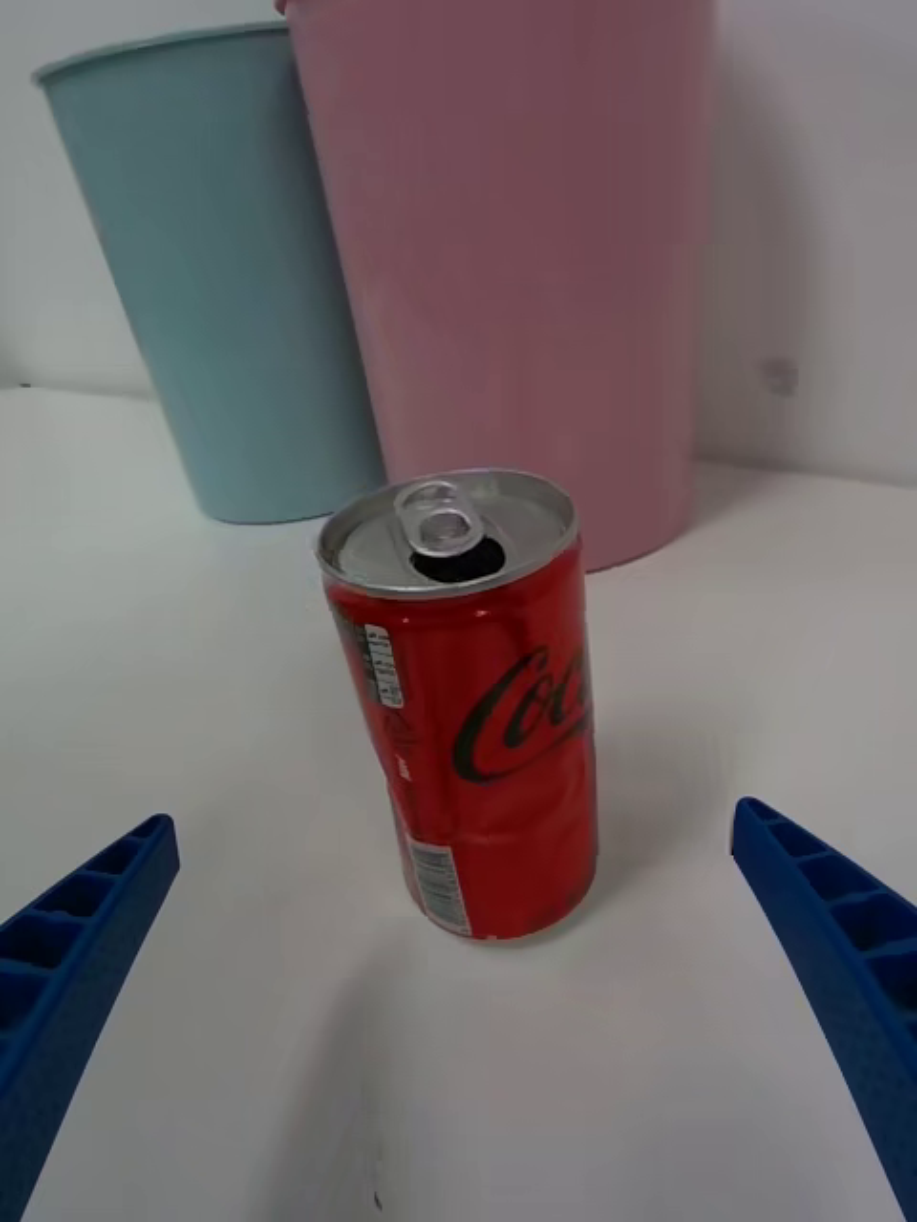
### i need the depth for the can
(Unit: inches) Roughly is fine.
6in

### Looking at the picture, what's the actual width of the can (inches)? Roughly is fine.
2in

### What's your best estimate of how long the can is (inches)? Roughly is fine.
4in

